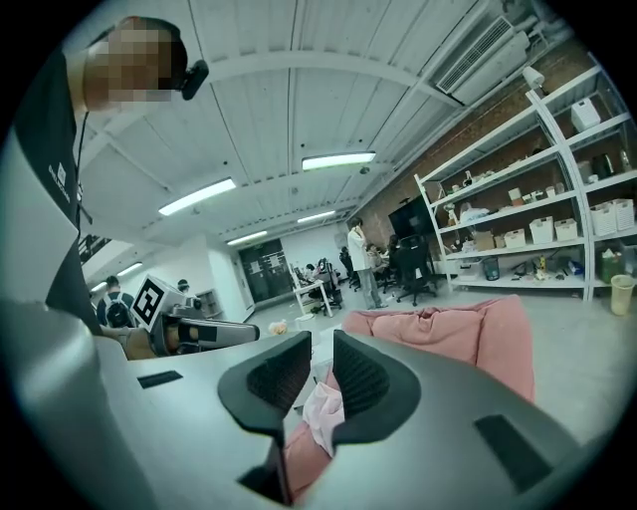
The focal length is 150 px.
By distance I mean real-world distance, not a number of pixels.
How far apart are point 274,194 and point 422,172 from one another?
351.5cm

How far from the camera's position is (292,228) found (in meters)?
5.611

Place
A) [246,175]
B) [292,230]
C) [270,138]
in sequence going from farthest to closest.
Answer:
1. [292,230]
2. [246,175]
3. [270,138]

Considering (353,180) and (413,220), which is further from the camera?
(353,180)

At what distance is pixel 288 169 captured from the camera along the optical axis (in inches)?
106.03

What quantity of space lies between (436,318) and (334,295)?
3.540 metres

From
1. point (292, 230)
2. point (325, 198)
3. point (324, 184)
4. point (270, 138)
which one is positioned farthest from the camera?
point (292, 230)

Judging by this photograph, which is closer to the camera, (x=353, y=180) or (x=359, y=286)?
(x=353, y=180)

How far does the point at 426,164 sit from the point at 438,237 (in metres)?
1.714

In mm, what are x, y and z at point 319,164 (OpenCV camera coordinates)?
(-24, -1528, 2223)

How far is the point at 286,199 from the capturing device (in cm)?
403.1

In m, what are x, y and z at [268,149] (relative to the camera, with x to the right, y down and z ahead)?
(-0.840, -1.718, 2.007)

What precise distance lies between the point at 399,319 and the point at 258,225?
520.5 cm

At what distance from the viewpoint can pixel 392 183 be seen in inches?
146.23

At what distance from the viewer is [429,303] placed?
6.983 feet

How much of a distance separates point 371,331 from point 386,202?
4497mm

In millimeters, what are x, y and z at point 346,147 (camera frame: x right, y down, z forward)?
(487, -2131, 2500)

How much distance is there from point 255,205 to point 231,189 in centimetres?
107.7

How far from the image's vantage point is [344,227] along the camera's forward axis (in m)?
6.157

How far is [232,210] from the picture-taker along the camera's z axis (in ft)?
11.358

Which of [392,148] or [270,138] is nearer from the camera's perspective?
[270,138]

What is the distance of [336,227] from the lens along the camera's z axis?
19.981 ft

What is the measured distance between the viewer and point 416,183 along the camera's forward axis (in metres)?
2.961
